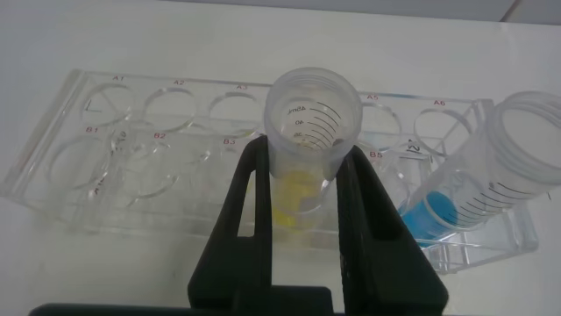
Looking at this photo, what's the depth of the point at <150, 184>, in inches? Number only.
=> 8.1
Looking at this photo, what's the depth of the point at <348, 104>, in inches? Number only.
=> 4.1
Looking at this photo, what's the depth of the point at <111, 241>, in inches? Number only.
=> 7.6
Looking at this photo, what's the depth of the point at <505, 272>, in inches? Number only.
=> 7.1
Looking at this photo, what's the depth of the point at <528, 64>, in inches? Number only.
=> 10.6
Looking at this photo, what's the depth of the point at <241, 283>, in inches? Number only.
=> 2.8
